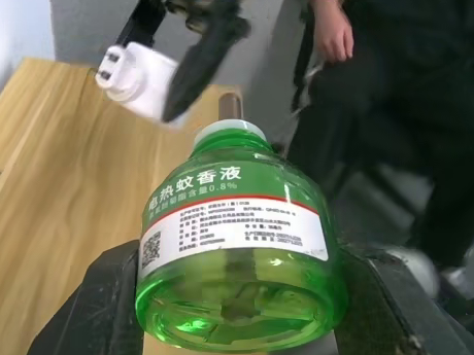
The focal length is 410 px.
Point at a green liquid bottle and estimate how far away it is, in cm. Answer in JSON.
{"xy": [236, 252], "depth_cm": 6.9}
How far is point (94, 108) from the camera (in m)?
0.510
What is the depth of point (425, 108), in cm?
91.4
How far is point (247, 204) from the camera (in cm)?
7.5
